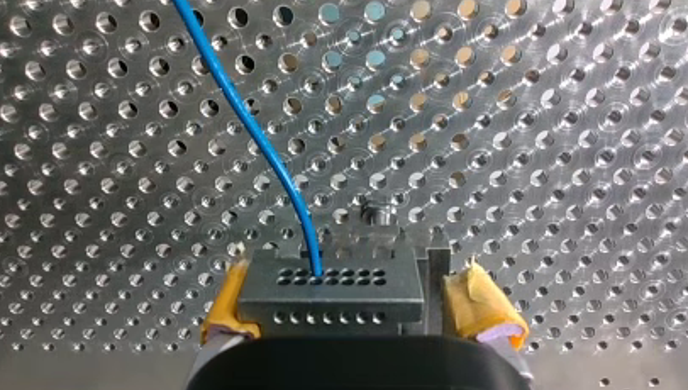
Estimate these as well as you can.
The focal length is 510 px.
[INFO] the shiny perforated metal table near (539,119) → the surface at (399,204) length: 3 in
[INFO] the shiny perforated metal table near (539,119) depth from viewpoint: 10 in
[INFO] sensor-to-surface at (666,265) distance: 11 in
